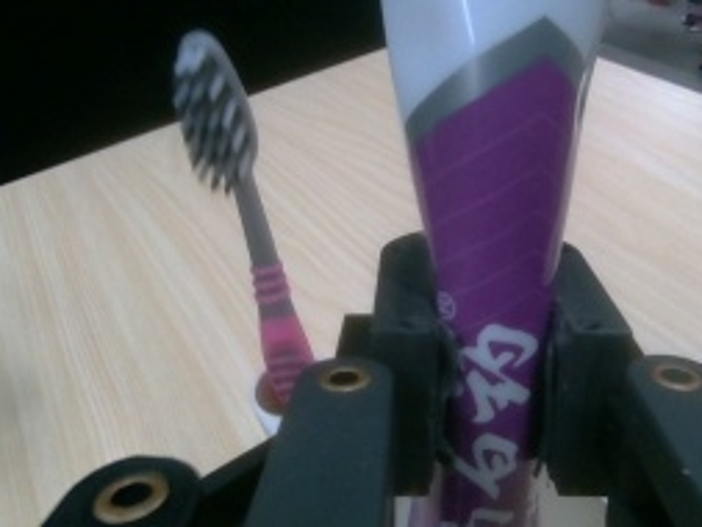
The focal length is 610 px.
- Which one is closer to the lens, pixel (351, 212) or the tube at (495, 170), in this image?
(A) pixel (351, 212) (B) the tube at (495, 170)
- B
- Which one is closer to the lens, pixel (420, 464) or pixel (683, 12), in this image?
(A) pixel (420, 464) (B) pixel (683, 12)
- A
- At what distance from the camera does pixel (467, 447) appear?
(A) 3.2 inches (B) 6.9 inches (C) 1.5 inches
- A
- What's the distance to pixel (464, 145) from the camera position?
(A) 3.9 inches (B) 6.1 inches (C) 2.6 inches
- C
- What is the true 3D distance from pixel (683, 12) to the tube at (495, 170)?
(A) 413.1 inches (B) 116.2 inches (C) 219.1 inches
- B
- distance camera pixel (525, 92)
(A) 1.2 inches (B) 5.0 inches (C) 2.4 inches
- C
- How far does the camera sit from pixel (647, 386)?
(A) 2.6 inches (B) 5.2 inches (C) 10.7 inches (D) 1.2 inches
- A
